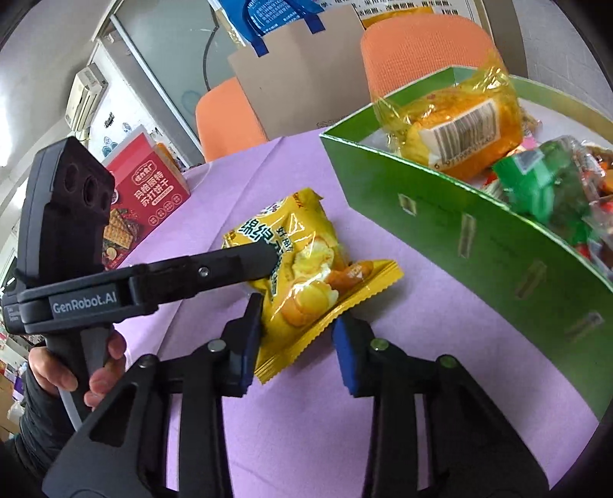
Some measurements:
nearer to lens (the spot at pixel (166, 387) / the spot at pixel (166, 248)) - The spot at pixel (166, 387)
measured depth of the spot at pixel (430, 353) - 98 mm
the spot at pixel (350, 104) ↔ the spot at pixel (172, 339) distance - 685 mm
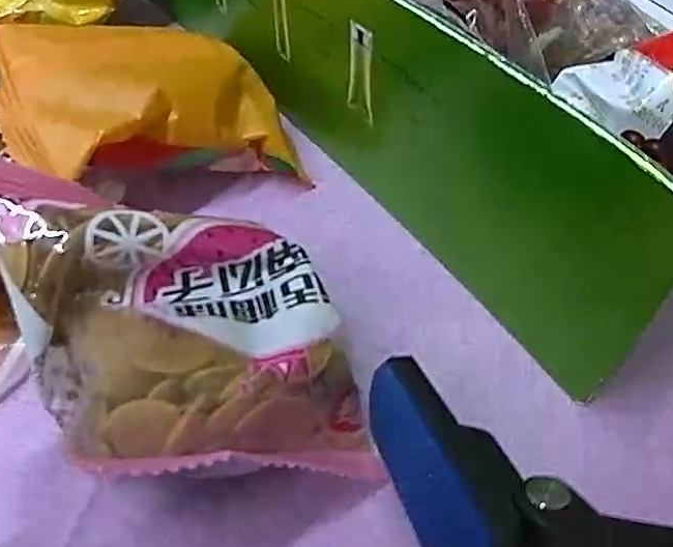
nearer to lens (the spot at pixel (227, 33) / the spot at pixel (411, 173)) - The spot at pixel (411, 173)
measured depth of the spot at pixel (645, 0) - 274 mm
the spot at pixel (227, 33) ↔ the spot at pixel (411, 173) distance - 94 mm
